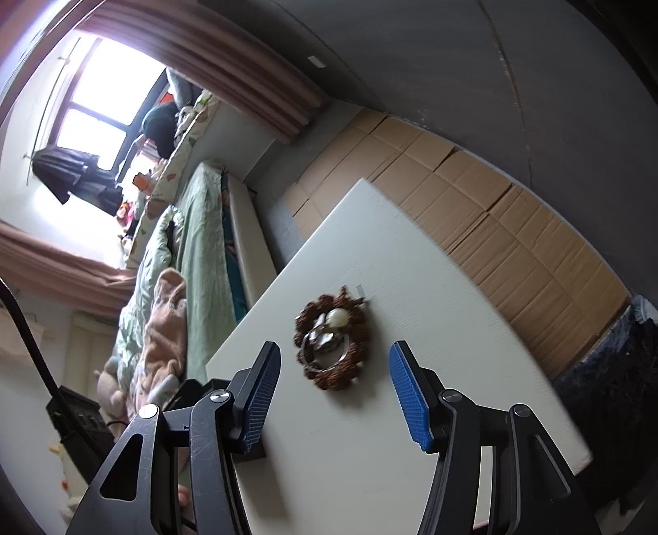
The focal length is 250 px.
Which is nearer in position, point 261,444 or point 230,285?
point 261,444

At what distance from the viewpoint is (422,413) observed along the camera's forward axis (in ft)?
0.237

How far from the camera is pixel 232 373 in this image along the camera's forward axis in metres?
0.360

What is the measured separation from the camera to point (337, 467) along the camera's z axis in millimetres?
198

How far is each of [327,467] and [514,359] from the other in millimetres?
196

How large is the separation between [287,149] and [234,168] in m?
0.375

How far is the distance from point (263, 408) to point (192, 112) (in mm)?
1805

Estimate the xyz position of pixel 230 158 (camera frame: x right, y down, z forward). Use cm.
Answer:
(-67.5, -82.1, 142.1)

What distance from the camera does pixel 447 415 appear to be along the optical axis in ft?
0.227

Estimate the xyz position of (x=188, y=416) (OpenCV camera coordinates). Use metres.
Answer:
(-0.050, 0.046, 0.068)

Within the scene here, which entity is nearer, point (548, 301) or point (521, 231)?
point (548, 301)

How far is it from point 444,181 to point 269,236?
893 mm

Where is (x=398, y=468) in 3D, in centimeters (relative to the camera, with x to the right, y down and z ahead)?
(5.4, 15.1, 16.2)

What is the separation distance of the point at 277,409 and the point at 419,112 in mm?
921

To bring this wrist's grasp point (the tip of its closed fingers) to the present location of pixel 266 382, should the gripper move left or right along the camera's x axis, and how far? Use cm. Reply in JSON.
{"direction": "left", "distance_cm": 2.7}

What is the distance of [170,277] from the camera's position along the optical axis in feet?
2.180

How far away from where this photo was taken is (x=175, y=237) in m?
0.859

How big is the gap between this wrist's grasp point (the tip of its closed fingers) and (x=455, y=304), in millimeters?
104

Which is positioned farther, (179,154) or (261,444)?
(179,154)

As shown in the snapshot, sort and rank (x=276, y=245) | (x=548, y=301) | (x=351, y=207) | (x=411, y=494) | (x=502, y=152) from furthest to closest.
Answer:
(x=276, y=245), (x=502, y=152), (x=548, y=301), (x=351, y=207), (x=411, y=494)

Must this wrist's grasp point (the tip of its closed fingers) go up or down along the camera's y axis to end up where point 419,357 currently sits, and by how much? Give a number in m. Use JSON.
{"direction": "down", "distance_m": 0.021}

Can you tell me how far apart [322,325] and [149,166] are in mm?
2524

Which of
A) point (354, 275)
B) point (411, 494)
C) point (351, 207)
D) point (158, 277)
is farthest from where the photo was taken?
point (158, 277)

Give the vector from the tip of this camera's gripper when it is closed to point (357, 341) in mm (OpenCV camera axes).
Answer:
(20, 14, 85)

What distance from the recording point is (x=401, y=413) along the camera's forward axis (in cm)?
17.9

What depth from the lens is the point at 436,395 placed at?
0.254 ft

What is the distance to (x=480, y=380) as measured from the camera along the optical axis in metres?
0.145
